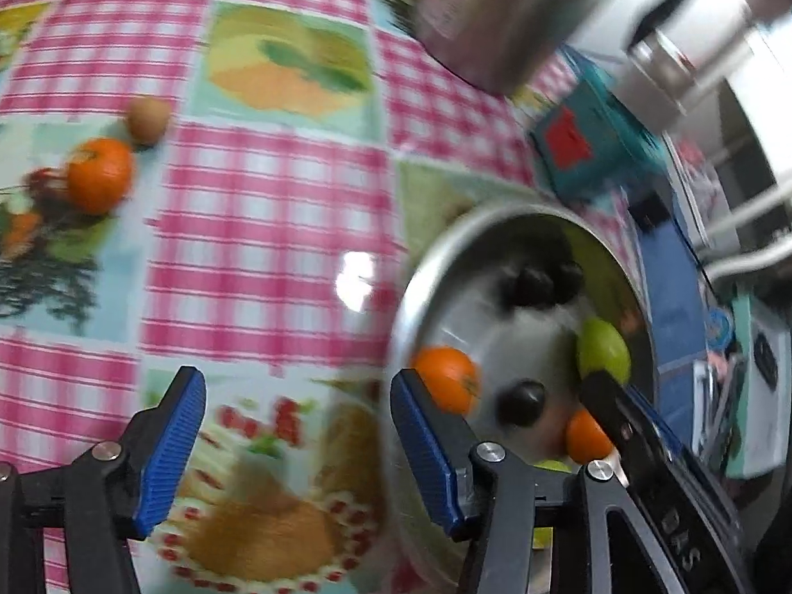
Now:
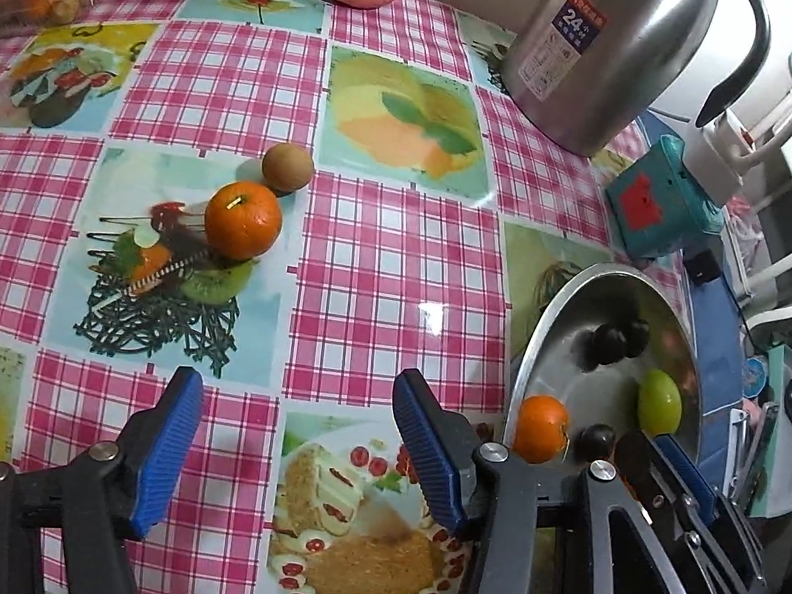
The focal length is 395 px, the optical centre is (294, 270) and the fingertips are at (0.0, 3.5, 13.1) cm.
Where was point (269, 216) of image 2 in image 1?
[116, 168]
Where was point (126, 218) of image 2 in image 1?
[4, 188]
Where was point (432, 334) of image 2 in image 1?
[307, 282]
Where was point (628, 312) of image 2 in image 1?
[556, 254]
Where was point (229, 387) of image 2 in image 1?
[88, 344]
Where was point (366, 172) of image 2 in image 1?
[236, 119]
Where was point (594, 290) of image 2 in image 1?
[508, 230]
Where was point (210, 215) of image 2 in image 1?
[70, 175]
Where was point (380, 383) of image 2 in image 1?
[246, 337]
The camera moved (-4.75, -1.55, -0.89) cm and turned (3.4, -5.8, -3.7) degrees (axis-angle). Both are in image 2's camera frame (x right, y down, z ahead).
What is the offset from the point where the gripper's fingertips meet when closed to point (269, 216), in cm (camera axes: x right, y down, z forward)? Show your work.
Match in image 1: (116, 168)
Lens distortion: too large to triangulate
Depth by eye ≈ 17.5 cm
Right of the camera = (x - centre x) × depth / focal length = (269 - 294) × 17.5 / 395 = -1.1 cm
Down from the camera = (y - centre y) × depth / focal length = (216 - 270) × 17.5 / 395 = -2.4 cm
From the fingertips = (right, down, depth) - fingertips = (-1.1, -2.4, 17.5) - (0.0, 3.5, 13.1) = (-1.1, -5.9, 4.4) cm
Between the fingers? no
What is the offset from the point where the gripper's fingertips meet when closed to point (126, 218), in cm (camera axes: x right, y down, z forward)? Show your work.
Match in image 1: (4, 188)
Lens distortion: too large to triangulate
Depth by eye ≈ 19.3 cm
Right of the camera ≈ -8.9 cm
Down from the camera ≈ -2.7 cm
From the fingertips = (right, down, depth) - fingertips = (-8.9, -2.7, 19.3) - (0.0, 3.5, 13.1) = (-8.9, -6.2, 6.2) cm
Between the fingers? no
